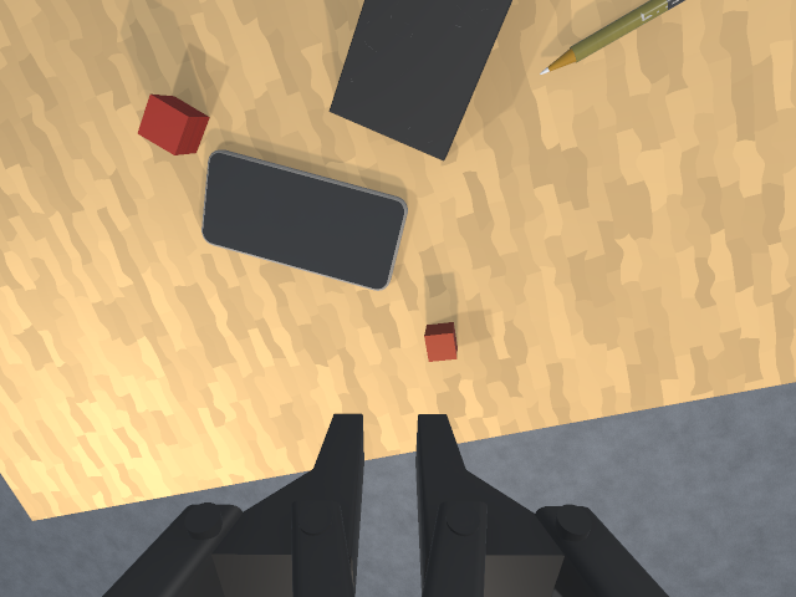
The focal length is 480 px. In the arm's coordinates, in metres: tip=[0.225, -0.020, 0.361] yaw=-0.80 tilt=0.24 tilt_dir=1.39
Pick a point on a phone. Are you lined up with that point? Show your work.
Phone: pixel (302, 219)
Spot straight below the gripper: (449, 200)
Gap right in the picture: about -0.112 m
Gap up in the picture: about -0.016 m
Picture right, in the arm's axes = (cos(yaw), sin(yaw)) = (cos(-0.80), sin(-0.80)) = (0.697, -0.717)
Picture up, in the arm's axes = (-sin(yaw), cos(yaw)) = (0.717, 0.697)
Move = gap right * picture right + gap up * picture up = -0.112 * (0.697, -0.717) + (-0.016) * (0.717, 0.697) = (-0.090, 0.069) m
Goal = tip + move = (0.225, -0.020) + (-0.090, 0.069) = (0.135, 0.049) m
Distance to move = sqrt((-0.090)^2 + 0.069^2) = 0.113 m
Lined up (within 0.02 m)? 0.113 >= 0.02, so no
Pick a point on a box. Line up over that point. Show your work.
Box: pixel (417, 67)
Spot straight below the gripper: (449, 200)
Gap right in the picture: about -0.023 m
Gap up in the picture: about 0.088 m
Picture right, in the arm's axes = (cos(yaw), sin(yaw)) = (cos(-0.80), sin(-0.80)) = (0.697, -0.717)
Picture up, in the arm's axes = (-sin(yaw), cos(yaw)) = (0.717, 0.697)
Move = gap right * picture right + gap up * picture up = -0.023 * (0.697, -0.717) + 0.088 * (0.717, 0.697) = (0.047, 0.078) m
Goal = tip + move = (0.225, -0.020) + (0.047, 0.078) = (0.272, 0.058) m
Distance to move = sqrt(0.047^2 + 0.078^2) = 0.091 m
Lined up already (within 0.02 m)? 0.091 >= 0.02, so no
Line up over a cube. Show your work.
Cube: pixel (440, 342)
Spot straight below the gripper: (449, 200)
Gap right in the picture: about -0.001 m
Gap up in the picture: about -0.107 m
Picture right, in the arm's axes = (cos(yaw), sin(yaw)) = (cos(-0.80), sin(-0.80)) = (0.697, -0.717)
Picture up, in the arm's axes = (-sin(yaw), cos(yaw)) = (0.717, 0.697)
Move = gap right * picture right + gap up * picture up = -0.001 * (0.697, -0.717) + (-0.107) * (0.717, 0.697) = (-0.077, -0.074) m
Goal = tip + move = (0.225, -0.020) + (-0.077, -0.074) = (0.148, -0.094) m
Distance to move = sqrt((-0.077)^2 + (-0.074)^2) = 0.107 m
Lined up already (within 0.02 m)? 0.107 >= 0.02, so no
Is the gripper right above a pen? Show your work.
Pen: pixel (613, 31)
Spot straight below the gripper: (449, 200)
Gap right in the picture: about 0.098 m
Gap up in the picture: about 0.111 m
Picture right, in the arm's axes = (cos(yaw), sin(yaw)) = (cos(-0.80), sin(-0.80)) = (0.697, -0.717)
Picture up, in the arm's axes = (-sin(yaw), cos(yaw)) = (0.717, 0.697)
Move = gap right * picture right + gap up * picture up = 0.098 * (0.697, -0.717) + 0.111 * (0.717, 0.697) = (0.148, 0.007) m
Goal = tip + move = (0.225, -0.020) + (0.148, 0.007) = (0.373, -0.013) m
Distance to move = sqrt(0.148^2 + 0.007^2) = 0.148 m
Lined up (within 0.02 m)? 0.148 >= 0.02, so no
